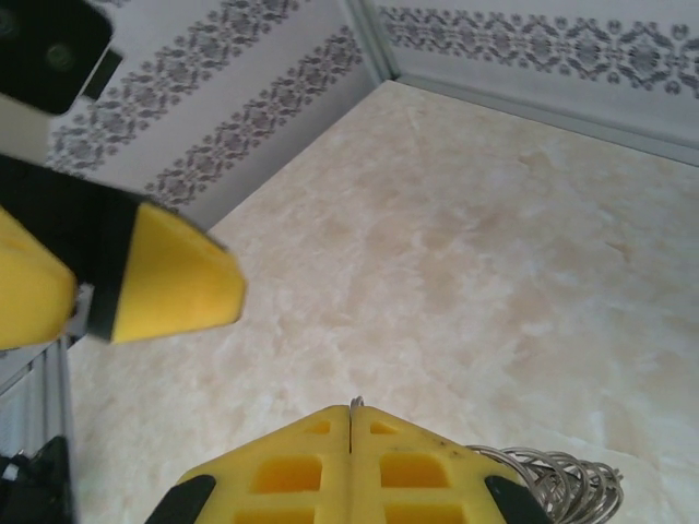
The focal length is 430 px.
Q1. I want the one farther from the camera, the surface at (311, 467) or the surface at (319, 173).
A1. the surface at (319, 173)

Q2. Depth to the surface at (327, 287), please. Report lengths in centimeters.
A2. 51.7 centimeters

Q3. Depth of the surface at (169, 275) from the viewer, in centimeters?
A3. 16.4 centimeters

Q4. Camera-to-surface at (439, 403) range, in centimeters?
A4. 37.4 centimeters

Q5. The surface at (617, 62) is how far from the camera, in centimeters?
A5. 44.0 centimeters

